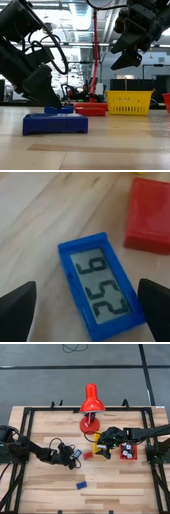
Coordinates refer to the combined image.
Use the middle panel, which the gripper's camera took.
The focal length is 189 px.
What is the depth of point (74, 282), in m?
0.112
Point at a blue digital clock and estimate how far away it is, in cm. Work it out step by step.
Location: (101, 286)
Endpoints: (80, 238), (120, 332)
Size in the image = sqrt((120 - 80)**2 + (332 - 238)**2) = 102 px
Actual size ~ 6.1 cm
Distance from the camera = focal length * actual size / size in the image = 189 * 6.1 / 102 = 11.3 cm
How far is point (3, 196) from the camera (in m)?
0.172
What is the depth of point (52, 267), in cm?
13.5
